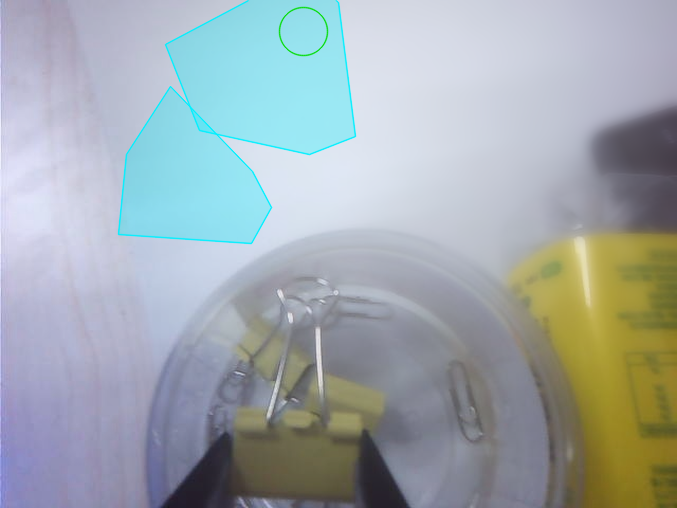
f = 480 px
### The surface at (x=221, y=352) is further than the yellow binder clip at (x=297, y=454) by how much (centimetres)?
by 8.1 centimeters

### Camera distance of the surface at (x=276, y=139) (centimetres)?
Somewhere near 21.0 centimeters.

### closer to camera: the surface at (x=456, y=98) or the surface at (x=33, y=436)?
The surface at (x=33, y=436).

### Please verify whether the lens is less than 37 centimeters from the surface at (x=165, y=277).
Yes

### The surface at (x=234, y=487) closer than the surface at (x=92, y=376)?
Yes

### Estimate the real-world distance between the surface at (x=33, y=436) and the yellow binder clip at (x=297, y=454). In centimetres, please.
About 12.0 centimeters apart.

